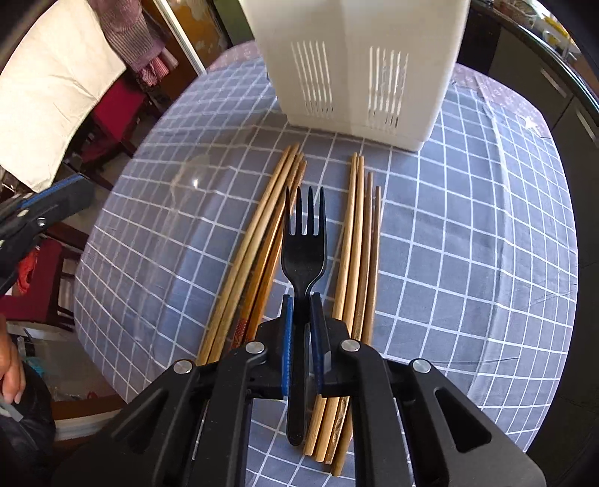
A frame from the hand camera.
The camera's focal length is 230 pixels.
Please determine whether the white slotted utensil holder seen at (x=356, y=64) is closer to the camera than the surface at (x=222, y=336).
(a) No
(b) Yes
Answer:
(b)
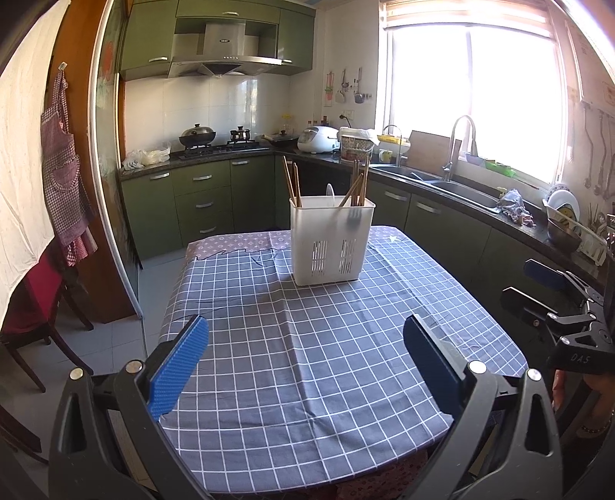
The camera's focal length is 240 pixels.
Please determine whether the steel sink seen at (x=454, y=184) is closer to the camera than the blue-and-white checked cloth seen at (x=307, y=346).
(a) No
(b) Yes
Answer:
(a)
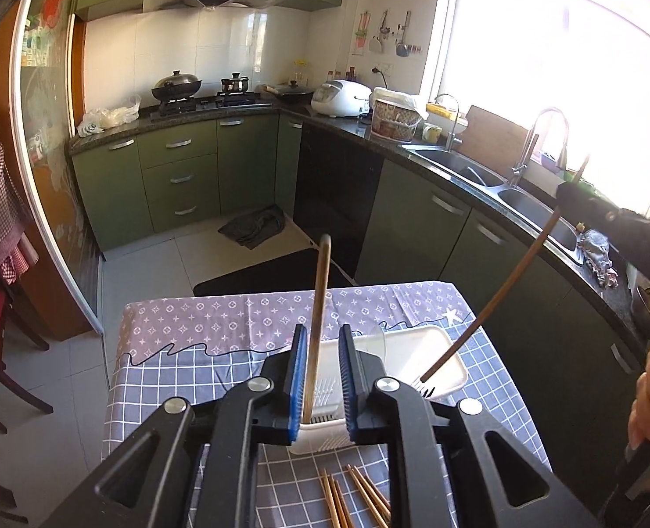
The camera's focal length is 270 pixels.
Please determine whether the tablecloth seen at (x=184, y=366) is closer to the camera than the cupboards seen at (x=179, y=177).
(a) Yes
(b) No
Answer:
(a)
